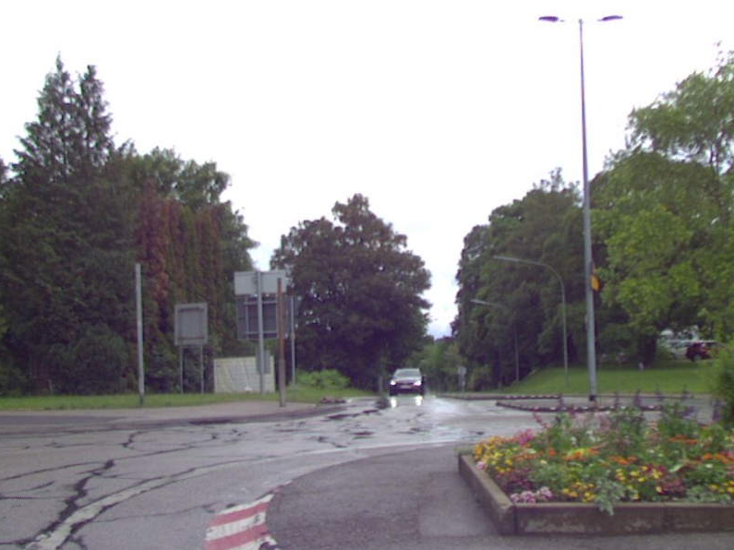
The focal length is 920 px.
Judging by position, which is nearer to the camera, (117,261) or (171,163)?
(117,261)

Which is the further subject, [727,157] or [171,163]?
[171,163]

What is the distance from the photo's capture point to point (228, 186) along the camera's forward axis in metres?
55.1

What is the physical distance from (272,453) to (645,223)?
109 ft

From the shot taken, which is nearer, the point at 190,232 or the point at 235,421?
the point at 235,421

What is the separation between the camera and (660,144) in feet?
150

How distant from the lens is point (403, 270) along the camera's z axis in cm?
8040

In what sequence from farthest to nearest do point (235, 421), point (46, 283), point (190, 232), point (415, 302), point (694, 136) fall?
point (415, 302) > point (694, 136) > point (190, 232) > point (46, 283) > point (235, 421)

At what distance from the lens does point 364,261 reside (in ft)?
252

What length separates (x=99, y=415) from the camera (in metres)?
20.3

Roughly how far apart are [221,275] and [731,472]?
41956mm

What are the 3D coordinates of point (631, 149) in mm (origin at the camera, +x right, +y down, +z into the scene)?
(13346, -6116, 48113)

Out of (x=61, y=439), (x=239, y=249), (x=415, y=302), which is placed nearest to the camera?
(x=61, y=439)

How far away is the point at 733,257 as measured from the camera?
44044mm

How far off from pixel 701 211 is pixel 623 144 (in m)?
5.06

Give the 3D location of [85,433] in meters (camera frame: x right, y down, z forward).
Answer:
(-5.40, 2.94, 17.22)

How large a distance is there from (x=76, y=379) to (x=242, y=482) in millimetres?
25833

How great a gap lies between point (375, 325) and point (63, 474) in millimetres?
66309

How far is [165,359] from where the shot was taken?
3827 cm

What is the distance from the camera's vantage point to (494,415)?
20.7m

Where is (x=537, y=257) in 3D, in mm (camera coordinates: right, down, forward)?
(14222, -1404, 78542)

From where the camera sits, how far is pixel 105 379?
34.2m

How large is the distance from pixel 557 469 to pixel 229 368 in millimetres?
37026
